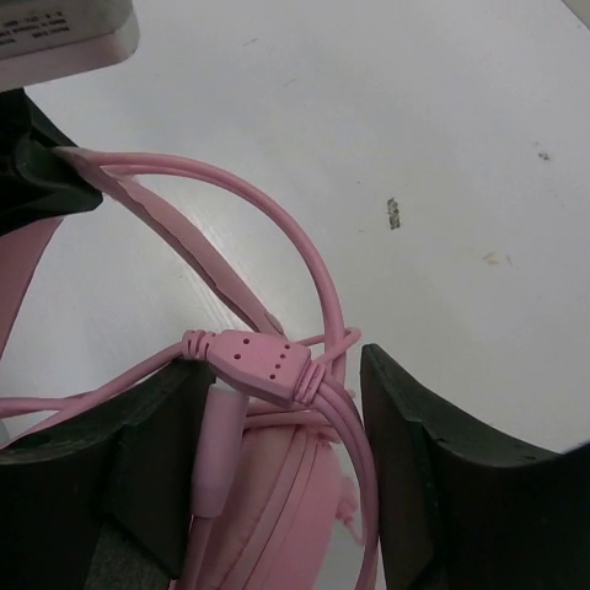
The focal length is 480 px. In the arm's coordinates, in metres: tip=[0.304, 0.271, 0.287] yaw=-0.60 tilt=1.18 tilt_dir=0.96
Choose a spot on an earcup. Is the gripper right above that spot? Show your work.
Earcup: pixel (274, 527)
Spot straight below the gripper: (286, 353)
Offset right in the picture ≈ -0.002 m
Offset up in the picture ≈ -0.050 m
Picture right, in the arm's axes = (cos(yaw), sin(yaw)) = (cos(-0.60), sin(-0.60)) = (0.825, -0.565)
Picture up, in the arm's axes = (-sin(yaw), cos(yaw)) = (0.565, 0.825)
Move = offset right × picture right + offset up × picture up = -0.002 × (0.825, -0.565) + (-0.050) × (0.565, 0.825) = (-0.030, -0.040) m
Target = tip + move = (0.304, 0.271) + (-0.030, -0.040) = (0.274, 0.231) m
Length of the move = √((-0.030)² + (-0.040)²) = 0.050 m
Lined up (within 0.02 m)? 0.050 ≥ 0.02, so no
